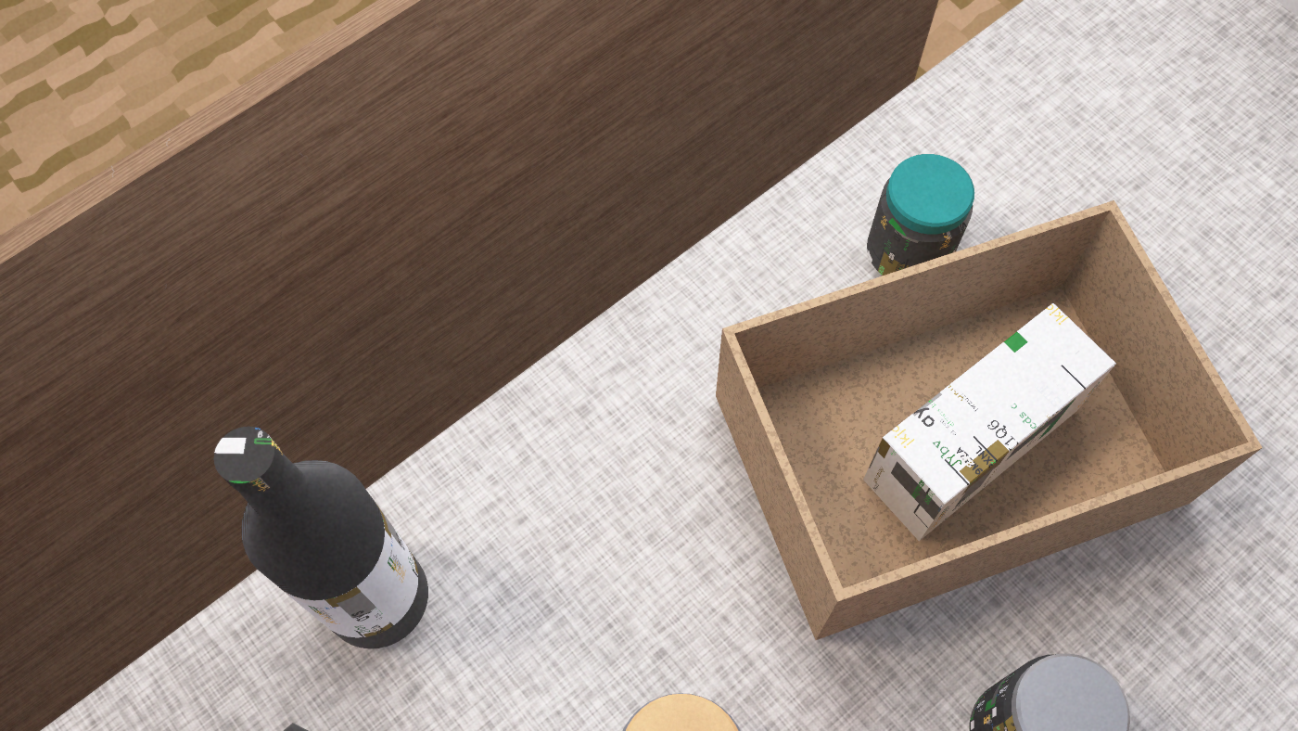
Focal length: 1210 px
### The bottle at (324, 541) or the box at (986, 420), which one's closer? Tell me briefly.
The nearer one is the bottle.

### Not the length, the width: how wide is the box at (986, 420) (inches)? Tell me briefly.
I'd estimate 2.8 in.

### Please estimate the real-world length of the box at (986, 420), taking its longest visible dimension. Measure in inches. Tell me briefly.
Somewhere around 7.2 in.

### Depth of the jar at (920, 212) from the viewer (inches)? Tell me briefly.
Approximately 35.1 in.

